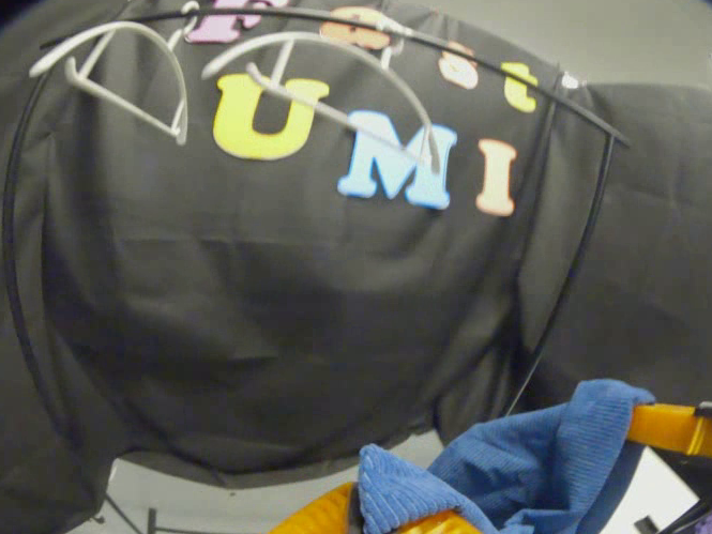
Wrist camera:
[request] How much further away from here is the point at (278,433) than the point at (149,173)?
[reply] 33.8 centimeters
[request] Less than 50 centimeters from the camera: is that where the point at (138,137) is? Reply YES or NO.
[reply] NO
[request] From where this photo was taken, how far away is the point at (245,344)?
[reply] 94.7 centimeters
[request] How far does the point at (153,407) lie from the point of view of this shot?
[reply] 91.2 centimeters
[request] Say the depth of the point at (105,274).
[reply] 76.0 centimeters
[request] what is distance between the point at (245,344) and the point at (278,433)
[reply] 45.1 centimeters
